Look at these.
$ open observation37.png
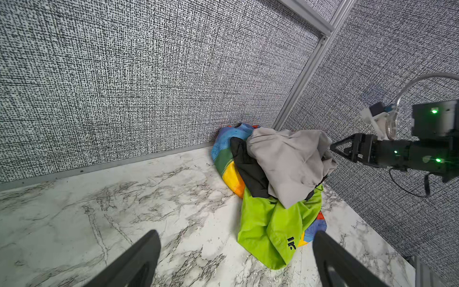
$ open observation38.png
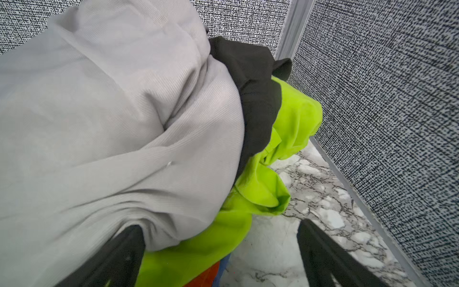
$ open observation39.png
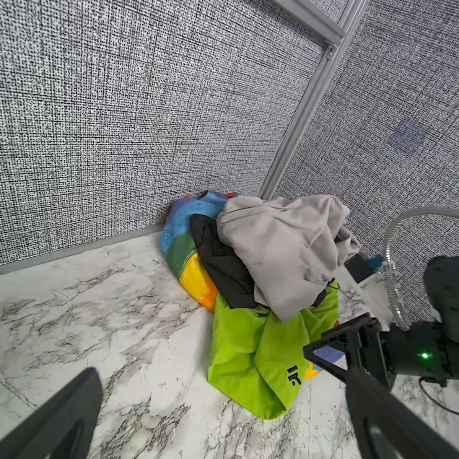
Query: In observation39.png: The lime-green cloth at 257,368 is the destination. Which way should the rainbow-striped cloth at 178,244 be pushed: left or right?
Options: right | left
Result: right
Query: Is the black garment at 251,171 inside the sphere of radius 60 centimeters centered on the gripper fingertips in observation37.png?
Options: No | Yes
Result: Yes
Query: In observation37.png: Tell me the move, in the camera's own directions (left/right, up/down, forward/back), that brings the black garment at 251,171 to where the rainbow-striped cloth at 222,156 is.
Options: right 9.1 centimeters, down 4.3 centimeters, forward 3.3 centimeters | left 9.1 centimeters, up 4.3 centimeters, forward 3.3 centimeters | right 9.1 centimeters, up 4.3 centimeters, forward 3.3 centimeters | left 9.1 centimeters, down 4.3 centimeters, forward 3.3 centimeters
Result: left 9.1 centimeters, up 4.3 centimeters, forward 3.3 centimeters
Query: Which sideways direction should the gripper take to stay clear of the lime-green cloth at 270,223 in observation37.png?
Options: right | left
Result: left
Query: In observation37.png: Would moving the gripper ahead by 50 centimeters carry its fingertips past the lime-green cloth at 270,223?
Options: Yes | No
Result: Yes
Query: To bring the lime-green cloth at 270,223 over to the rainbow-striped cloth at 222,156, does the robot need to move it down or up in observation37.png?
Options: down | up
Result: up
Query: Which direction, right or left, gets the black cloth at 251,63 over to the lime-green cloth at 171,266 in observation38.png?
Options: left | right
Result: left
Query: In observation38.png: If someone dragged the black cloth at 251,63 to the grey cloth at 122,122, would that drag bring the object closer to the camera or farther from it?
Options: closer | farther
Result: closer
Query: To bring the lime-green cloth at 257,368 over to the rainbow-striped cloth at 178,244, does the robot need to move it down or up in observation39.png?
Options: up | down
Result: up
